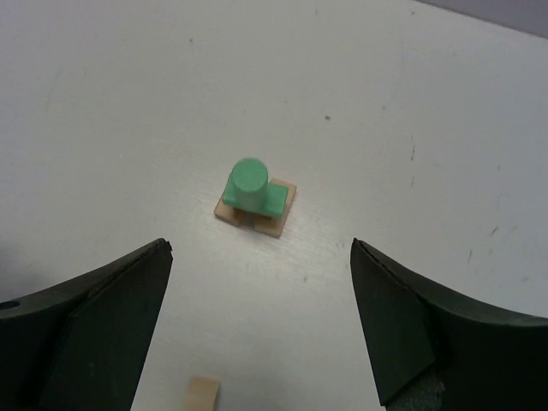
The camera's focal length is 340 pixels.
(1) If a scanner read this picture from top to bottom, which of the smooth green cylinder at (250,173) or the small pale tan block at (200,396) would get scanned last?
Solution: the small pale tan block
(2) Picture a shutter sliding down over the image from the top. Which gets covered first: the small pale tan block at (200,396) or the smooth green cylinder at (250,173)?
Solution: the smooth green cylinder
